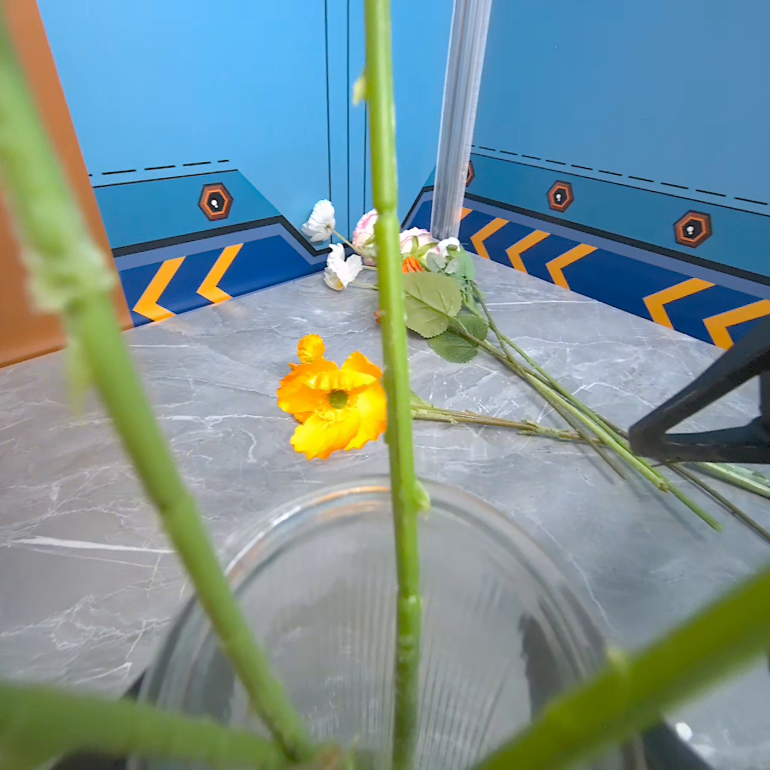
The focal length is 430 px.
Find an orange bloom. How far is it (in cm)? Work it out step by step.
Pixel: (335, 399)
Edges: (320, 357), (349, 449)
Apparent span = √((349 - 320)² + (449 - 357)²) = 96 px
True span ≈ 4.8 cm
Depth = focal length × true span / apparent span = 430 × 4.8 / 96 = 21.5 cm
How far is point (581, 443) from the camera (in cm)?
39.9
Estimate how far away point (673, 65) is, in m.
0.55
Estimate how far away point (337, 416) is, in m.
0.23
